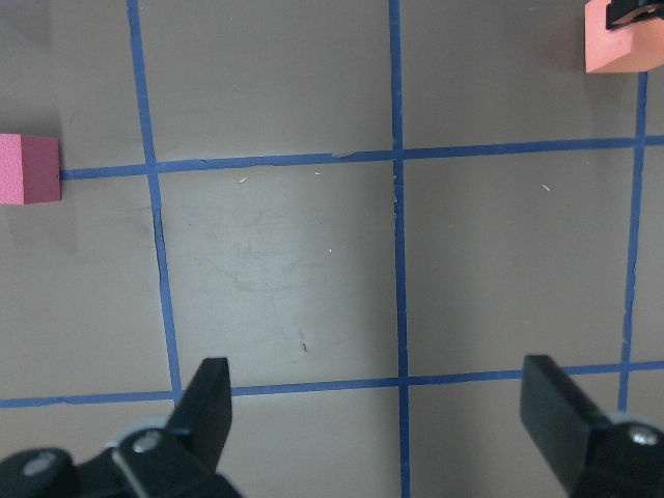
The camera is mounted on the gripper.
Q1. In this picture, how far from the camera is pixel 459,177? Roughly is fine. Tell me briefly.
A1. That's 48 centimetres.

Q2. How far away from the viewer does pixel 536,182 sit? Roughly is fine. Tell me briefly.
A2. 48 centimetres from the camera.

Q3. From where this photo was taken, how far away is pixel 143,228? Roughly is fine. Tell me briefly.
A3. Depth: 48 centimetres.

